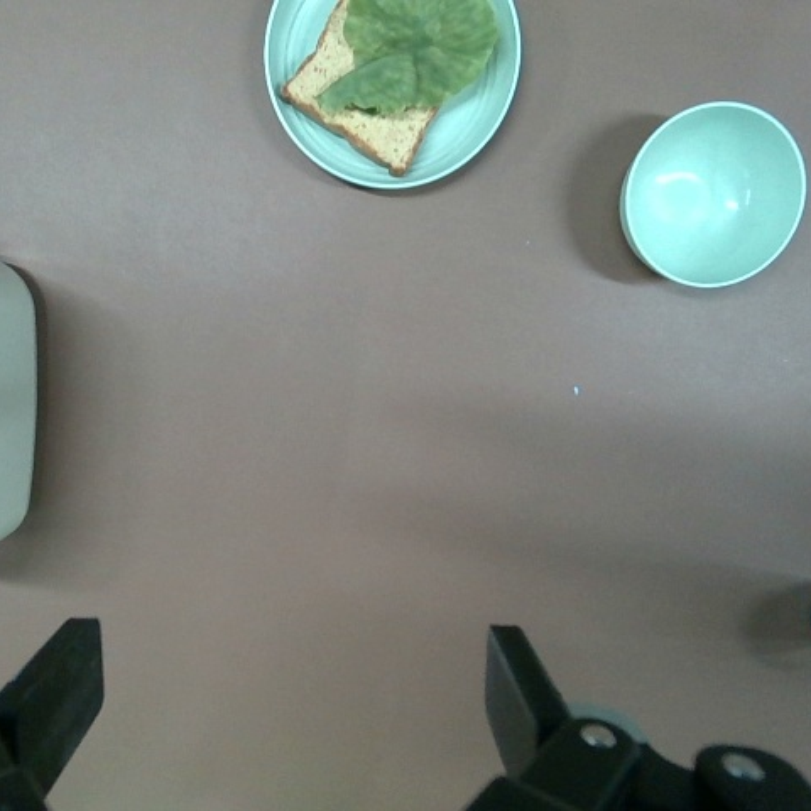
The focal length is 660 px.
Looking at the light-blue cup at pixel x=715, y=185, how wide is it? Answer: 5.3 in
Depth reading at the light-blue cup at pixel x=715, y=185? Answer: 20.7 in
